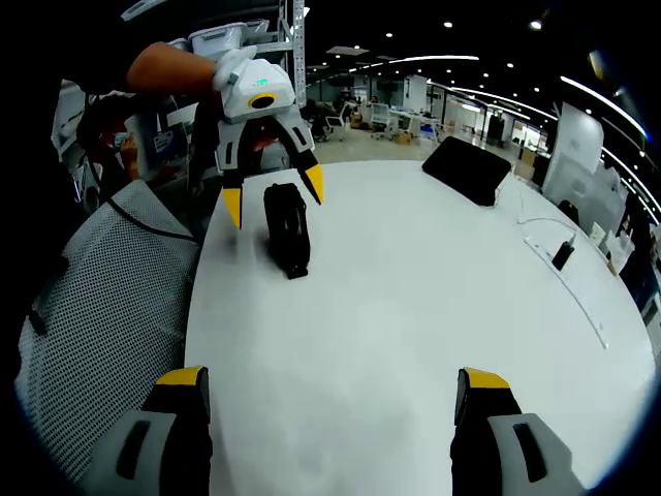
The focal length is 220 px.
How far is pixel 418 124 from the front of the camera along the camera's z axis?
3418 mm

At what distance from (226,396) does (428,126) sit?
4.960 m

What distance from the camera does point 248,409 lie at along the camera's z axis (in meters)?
0.145

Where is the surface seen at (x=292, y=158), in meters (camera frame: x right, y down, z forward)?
(-0.047, -0.122, 0.235)

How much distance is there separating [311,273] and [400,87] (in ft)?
18.978

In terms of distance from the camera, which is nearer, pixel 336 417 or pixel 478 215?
pixel 336 417

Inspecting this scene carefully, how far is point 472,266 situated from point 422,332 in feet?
0.466

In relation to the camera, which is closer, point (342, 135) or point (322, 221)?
point (322, 221)

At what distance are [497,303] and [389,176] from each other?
0.387 meters

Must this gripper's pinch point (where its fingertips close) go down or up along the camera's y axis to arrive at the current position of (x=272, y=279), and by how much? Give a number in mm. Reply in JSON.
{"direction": "up", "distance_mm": 40}

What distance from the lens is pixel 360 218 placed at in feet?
1.145

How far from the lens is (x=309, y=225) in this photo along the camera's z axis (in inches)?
13.26

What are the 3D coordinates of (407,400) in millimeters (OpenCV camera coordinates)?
(63, 117, 150)

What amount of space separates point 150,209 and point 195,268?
0.119 metres

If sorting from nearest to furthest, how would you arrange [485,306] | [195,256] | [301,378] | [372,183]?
[301,378] < [485,306] < [195,256] < [372,183]

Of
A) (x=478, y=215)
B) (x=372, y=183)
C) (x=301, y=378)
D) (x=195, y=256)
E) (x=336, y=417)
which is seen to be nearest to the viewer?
(x=336, y=417)

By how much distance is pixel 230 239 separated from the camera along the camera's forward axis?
12.58 inches

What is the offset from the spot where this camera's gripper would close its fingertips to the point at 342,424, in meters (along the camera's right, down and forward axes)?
(0.004, 0.067, 0.013)

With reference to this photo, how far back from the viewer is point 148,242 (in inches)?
8.42

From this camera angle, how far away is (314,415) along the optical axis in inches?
5.68

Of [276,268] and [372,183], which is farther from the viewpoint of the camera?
[372,183]

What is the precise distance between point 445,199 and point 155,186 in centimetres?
133.3

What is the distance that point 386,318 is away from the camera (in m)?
0.213

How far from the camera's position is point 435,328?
201mm

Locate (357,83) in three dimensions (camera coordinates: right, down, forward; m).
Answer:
(0.602, -4.237, 3.888)

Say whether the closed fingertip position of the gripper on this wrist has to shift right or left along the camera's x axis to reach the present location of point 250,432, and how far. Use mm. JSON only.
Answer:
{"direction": "left", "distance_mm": 71}

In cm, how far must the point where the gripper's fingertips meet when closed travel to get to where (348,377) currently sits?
5.9
